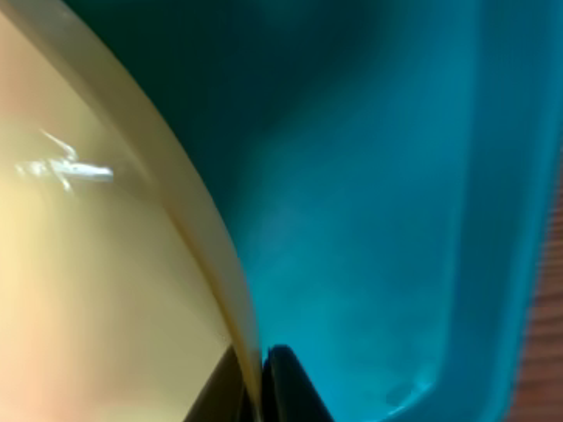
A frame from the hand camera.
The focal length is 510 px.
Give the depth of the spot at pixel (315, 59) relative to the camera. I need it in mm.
118 mm.
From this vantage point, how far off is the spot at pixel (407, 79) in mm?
120 mm.
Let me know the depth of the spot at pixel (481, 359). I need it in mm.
156 mm.
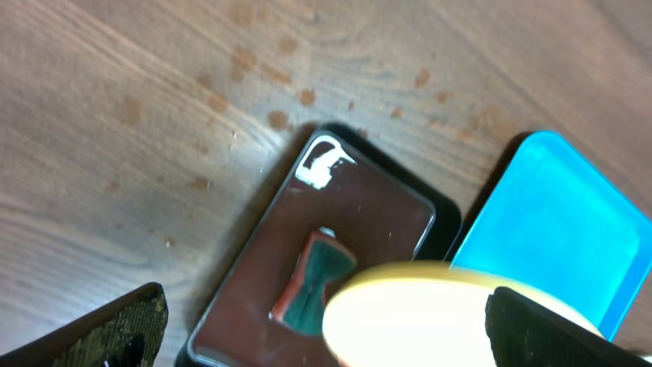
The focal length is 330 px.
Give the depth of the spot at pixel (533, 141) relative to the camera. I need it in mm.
405 mm.
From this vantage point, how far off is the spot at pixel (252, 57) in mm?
311 mm.
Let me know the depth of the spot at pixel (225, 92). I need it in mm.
307 mm.
